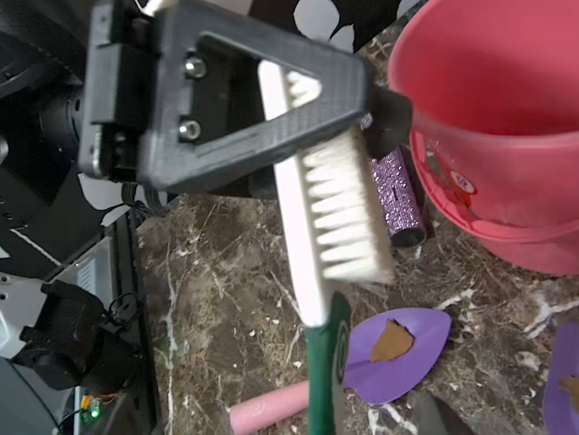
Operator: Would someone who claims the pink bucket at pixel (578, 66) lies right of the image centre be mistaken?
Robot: no
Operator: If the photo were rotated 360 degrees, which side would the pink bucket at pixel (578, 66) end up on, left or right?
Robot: right
